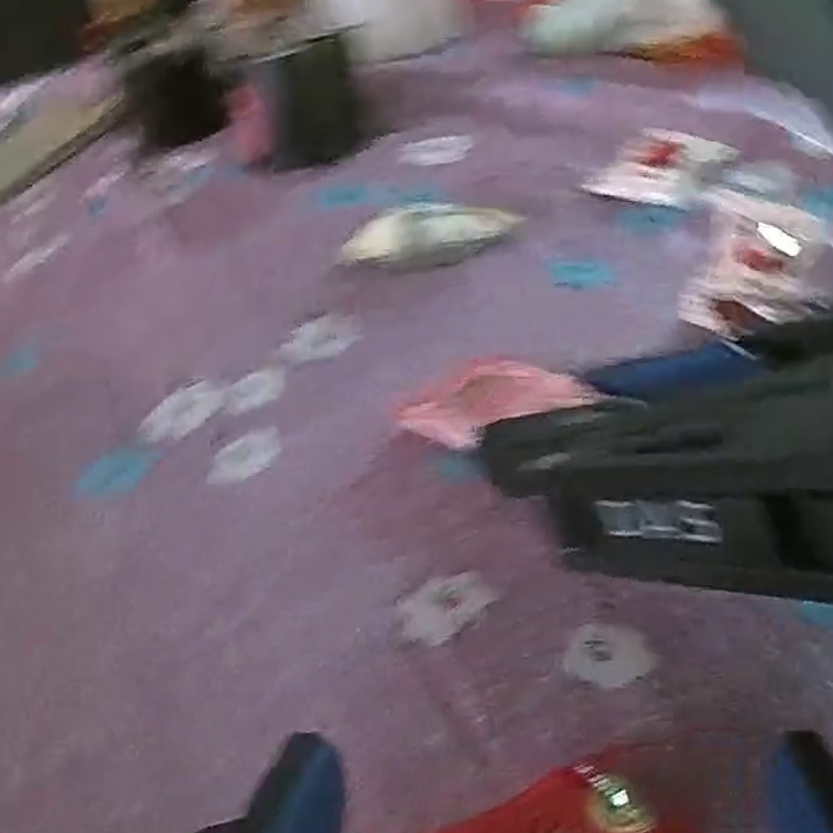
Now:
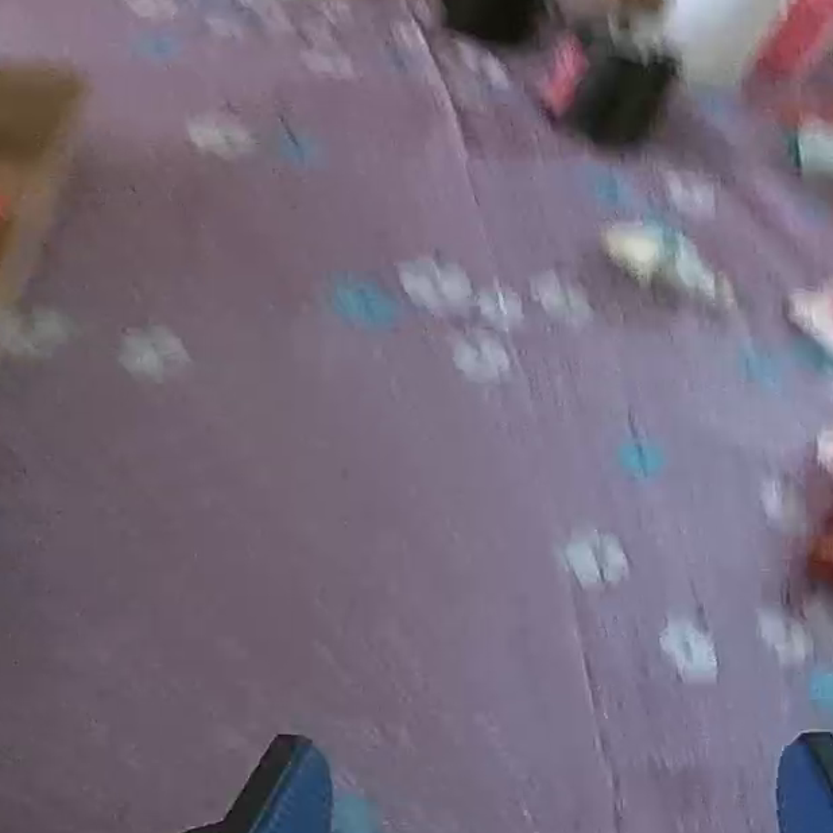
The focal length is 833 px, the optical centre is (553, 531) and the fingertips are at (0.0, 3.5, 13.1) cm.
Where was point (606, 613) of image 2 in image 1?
[473, 662]
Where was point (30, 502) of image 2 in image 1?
out of view
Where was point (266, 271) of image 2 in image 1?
[18, 501]
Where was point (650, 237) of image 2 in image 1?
[392, 221]
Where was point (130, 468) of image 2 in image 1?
out of view
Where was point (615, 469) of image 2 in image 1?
[432, 483]
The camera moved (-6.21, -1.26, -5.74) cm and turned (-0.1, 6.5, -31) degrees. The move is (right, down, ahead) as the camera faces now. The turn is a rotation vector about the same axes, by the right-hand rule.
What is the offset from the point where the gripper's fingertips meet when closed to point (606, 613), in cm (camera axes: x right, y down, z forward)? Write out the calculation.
Same point in image 1: (473, 662)
Lens distortion: small
Corrected for the turn = (473, 662) rotated by (0.1, -6.5, 31) degrees = (323, 577)
Parallax in x = 323 - 606 = -283 px
Pixels from centre = 323 - 553 = -230 px
Depth = (focal length * move right - pixels from centre * move ahead) / parallax = (833 * (-6.21) - (-230) * (-5.74)) / (-283) = (-5172.93 - 1320.2) / (-283) = -6493.13 / (-283) = 22.9 cm
Right of the camera = (x - centre x) * depth / focal length = (606 - 553) * 22.9 / 833 = 1.5 cm
Down from the camera = (y - centre y) * depth / focal length = (613 - 531) * 22.9 / 833 = 2.3 cm
Offset = (right, down, depth) - fingertips = (1.5, 2.3, 22.9) - (0.0, 3.5, 13.1) = (1.5, -1.2, 9.8) cm
Would the fingertips close on that exact spot? no
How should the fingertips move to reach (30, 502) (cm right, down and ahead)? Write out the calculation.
Same point in image 1: out of view, so can't triangulate
Depth ≈ 17.6 cm
Right of the camera ≈ -12.9 cm
Down from the camera ≈ -0.7 cm
Offset = (right, down, depth) - fingertips = (-12.9, -0.7, 17.6) - (0.0, 3.5, 13.1) = (-12.9, -4.2, 4.5) cm
Would the fingertips close on that exact spot? no
